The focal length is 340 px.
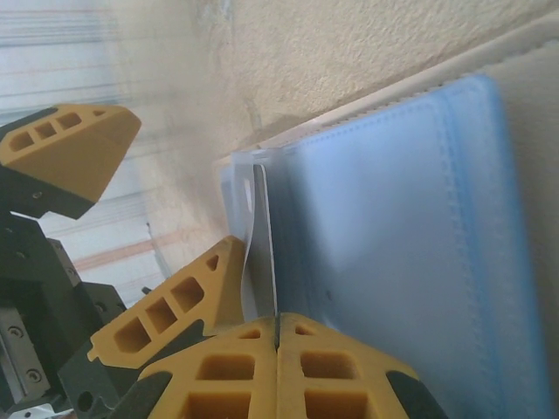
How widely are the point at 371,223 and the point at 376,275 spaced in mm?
12

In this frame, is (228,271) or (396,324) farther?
(228,271)

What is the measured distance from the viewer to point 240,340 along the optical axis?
7.5 centimetres

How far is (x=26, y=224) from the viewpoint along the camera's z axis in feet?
0.574

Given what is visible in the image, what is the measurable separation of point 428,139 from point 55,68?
702mm

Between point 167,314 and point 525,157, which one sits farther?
point 167,314

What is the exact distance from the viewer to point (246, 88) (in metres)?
0.124

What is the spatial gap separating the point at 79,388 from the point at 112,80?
0.638 m

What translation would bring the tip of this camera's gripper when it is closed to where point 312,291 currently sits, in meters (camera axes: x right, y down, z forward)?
(0.010, -0.009, 0.010)

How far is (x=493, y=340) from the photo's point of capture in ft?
0.186

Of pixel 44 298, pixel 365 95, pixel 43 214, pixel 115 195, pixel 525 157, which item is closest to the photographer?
pixel 525 157

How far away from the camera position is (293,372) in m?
0.063

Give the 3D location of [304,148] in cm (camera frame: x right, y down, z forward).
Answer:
(0.7, -1.5, 9.1)

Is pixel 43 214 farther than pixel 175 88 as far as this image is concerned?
No

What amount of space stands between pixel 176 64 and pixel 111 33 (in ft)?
0.972

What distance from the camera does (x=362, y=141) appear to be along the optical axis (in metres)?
0.070

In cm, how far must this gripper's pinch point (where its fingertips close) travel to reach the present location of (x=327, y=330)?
1.8

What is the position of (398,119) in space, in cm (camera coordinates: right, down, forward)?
(2.1, -1.6, 6.0)

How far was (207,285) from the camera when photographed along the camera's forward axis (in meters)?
0.127

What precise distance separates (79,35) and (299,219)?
66.7cm

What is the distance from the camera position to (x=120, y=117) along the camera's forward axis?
180 millimetres

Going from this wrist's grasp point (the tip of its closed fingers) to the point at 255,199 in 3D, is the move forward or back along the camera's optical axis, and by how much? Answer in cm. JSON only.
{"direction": "forward", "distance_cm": 2.4}

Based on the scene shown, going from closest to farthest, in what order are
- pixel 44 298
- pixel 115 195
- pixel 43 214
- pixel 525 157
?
pixel 525 157 < pixel 44 298 < pixel 43 214 < pixel 115 195

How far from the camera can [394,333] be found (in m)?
0.077

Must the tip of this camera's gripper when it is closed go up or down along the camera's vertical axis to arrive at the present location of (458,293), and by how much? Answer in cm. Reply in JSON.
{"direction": "up", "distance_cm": 1.9}

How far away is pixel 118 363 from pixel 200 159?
0.123 metres

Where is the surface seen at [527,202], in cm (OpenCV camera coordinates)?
(3.6, -0.1, 4.9)
